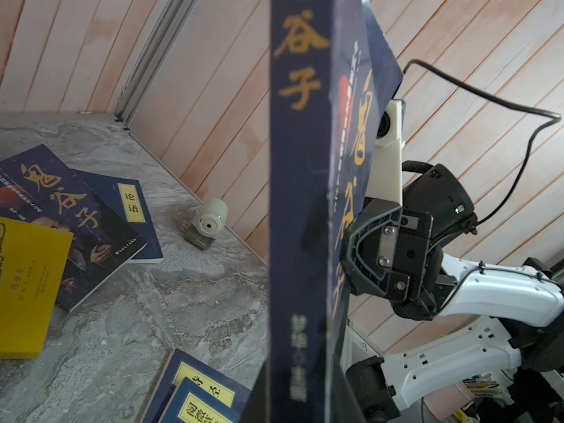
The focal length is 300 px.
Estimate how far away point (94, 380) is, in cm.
33.2
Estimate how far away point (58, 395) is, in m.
0.302
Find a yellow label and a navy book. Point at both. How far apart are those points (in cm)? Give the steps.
Yellow label: at (208, 385), depth: about 40.4 cm
Navy book: at (30, 189), depth: about 40.2 cm
Difference in the image plane: about 34.9 cm
Depth difference = 40.4 - 40.2 = 0.2 cm
Distance = sqrt(difference in the image plane^2 + depth difference^2) = sqrt(34.9^2 + 0.2^2) = 34.9 cm
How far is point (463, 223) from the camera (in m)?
0.287
